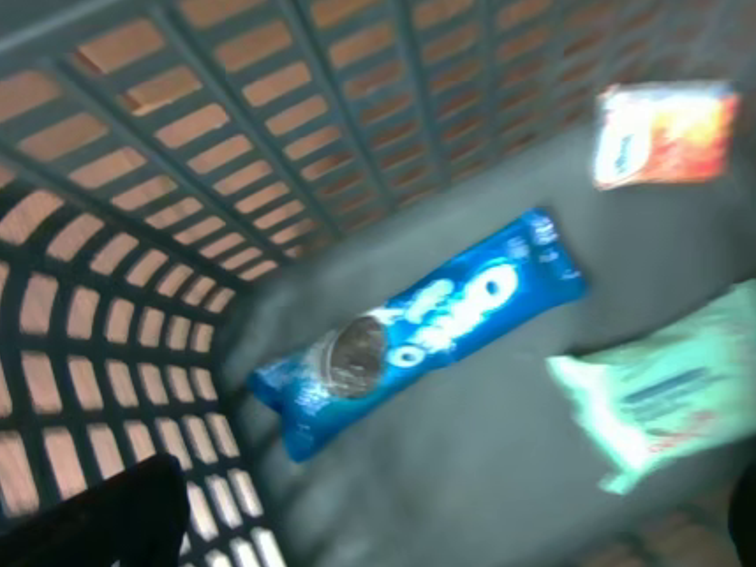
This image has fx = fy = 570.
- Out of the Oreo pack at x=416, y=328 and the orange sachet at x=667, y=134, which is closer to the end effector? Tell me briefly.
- The Oreo pack.
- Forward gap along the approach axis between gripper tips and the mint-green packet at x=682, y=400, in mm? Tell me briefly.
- The mint-green packet at x=682, y=400: 187 mm.
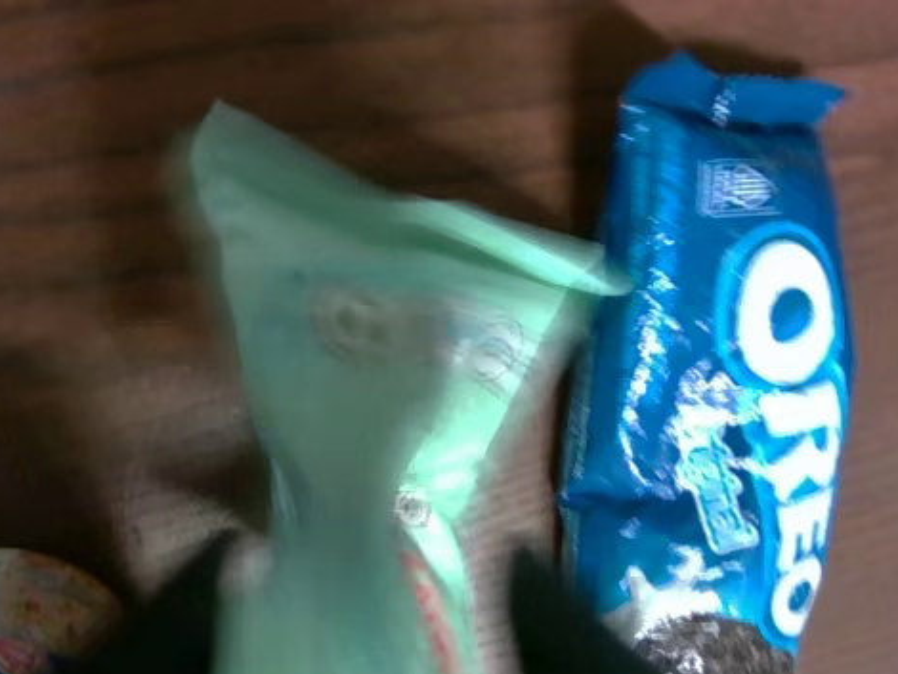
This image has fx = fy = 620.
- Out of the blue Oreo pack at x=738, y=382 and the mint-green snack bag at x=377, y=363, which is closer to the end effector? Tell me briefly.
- The mint-green snack bag.
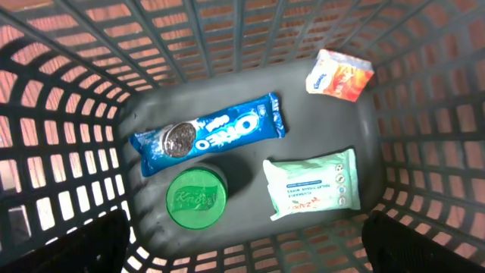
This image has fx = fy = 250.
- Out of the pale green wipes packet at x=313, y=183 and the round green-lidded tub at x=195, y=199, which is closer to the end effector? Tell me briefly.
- The round green-lidded tub.
